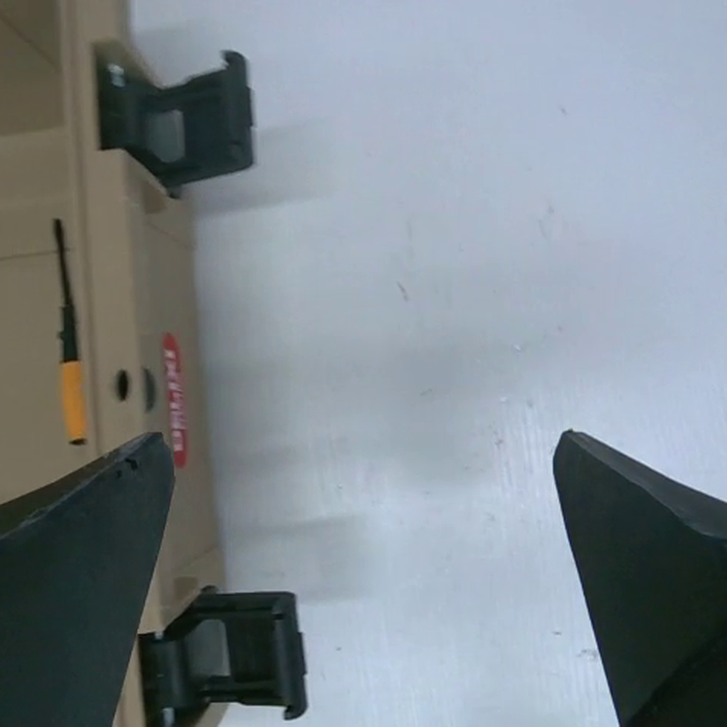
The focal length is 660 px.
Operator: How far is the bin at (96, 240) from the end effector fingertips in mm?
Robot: 193 millimeters.
